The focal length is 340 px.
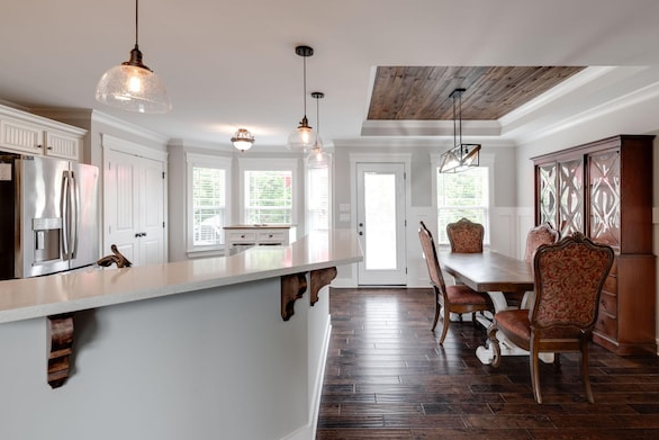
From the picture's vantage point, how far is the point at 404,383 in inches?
99.2

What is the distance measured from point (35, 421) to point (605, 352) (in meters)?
3.94

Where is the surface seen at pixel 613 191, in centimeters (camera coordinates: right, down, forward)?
(261, -26, 305)

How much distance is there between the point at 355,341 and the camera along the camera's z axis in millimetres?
3319

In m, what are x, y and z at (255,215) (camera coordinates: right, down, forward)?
(-1.29, -0.08, 6.01)

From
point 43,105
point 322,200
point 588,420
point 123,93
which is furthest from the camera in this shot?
point 322,200

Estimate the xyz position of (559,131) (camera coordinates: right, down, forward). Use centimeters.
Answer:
(300, -116, 434)

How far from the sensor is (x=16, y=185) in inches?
115

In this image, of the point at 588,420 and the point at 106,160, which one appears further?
the point at 106,160

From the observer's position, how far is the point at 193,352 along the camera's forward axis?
141cm

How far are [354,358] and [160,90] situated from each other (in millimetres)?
2482

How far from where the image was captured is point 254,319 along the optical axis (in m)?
1.61

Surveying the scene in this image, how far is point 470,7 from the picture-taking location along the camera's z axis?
6.03ft

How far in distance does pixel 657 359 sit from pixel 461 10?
3.28 m

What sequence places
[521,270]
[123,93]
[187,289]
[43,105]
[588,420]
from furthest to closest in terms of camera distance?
1. [43,105]
2. [521,270]
3. [588,420]
4. [123,93]
5. [187,289]

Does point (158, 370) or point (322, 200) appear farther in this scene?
point (322, 200)

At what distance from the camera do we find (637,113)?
3127mm

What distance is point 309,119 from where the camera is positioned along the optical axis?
13.8ft

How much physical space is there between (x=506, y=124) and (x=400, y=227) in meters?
2.16

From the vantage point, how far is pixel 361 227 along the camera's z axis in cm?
548

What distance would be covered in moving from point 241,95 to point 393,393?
9.72ft

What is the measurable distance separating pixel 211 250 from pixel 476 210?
14.6 feet
